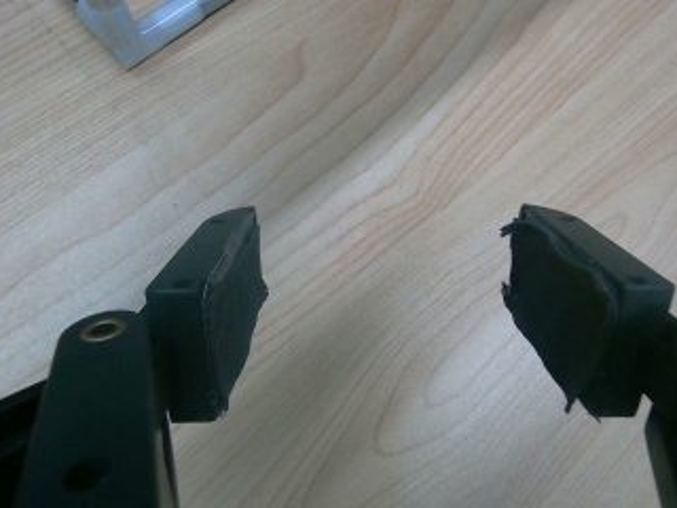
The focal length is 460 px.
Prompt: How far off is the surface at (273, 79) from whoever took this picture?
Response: 174 millimetres.

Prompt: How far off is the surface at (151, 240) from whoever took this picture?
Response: 154 millimetres.

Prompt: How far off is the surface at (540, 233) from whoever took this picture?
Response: 96 millimetres.

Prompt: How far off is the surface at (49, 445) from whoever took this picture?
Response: 54 millimetres.

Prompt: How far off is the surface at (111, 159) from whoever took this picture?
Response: 161 millimetres.

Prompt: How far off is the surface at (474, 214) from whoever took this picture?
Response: 165 millimetres.

